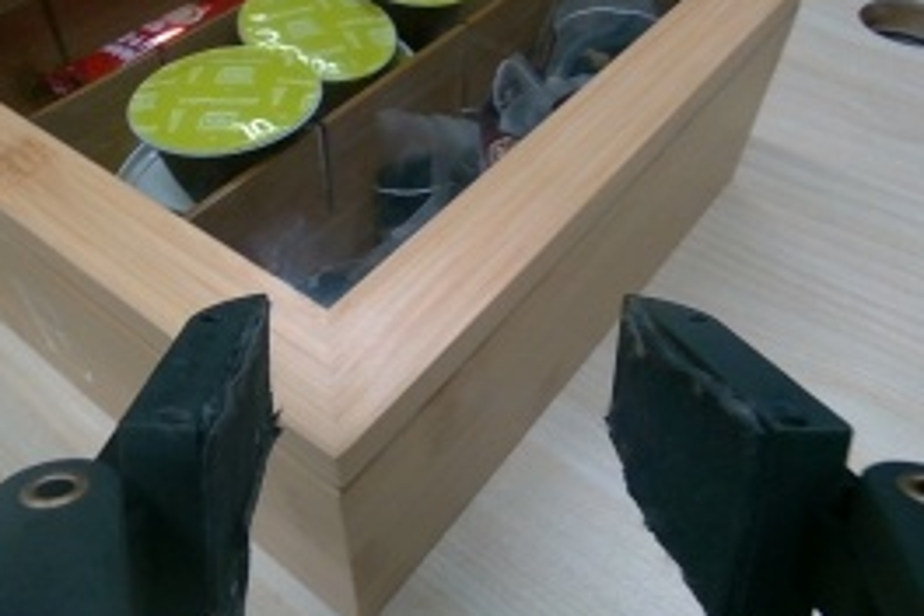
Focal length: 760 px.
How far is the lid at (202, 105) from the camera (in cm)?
20.9
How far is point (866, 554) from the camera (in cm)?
6.2
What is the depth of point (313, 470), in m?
0.138
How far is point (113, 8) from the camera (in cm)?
29.7
